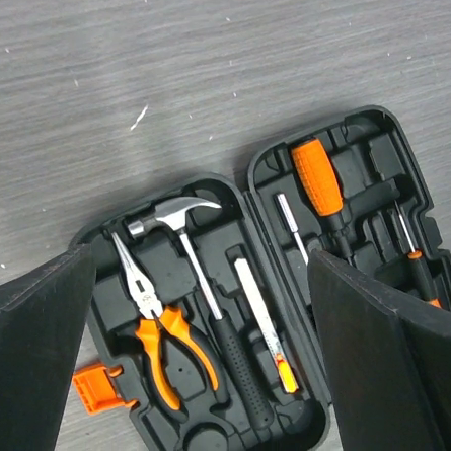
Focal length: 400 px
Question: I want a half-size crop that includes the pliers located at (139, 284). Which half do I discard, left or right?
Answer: right

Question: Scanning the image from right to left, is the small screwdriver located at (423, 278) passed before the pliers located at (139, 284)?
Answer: yes

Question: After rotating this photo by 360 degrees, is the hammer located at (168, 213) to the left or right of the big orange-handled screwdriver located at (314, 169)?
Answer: left

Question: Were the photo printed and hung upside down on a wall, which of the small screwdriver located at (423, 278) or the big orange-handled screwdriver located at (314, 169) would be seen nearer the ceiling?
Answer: the small screwdriver

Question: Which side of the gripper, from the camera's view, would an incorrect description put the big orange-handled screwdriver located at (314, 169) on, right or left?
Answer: left

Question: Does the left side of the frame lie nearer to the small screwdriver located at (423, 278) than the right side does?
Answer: no

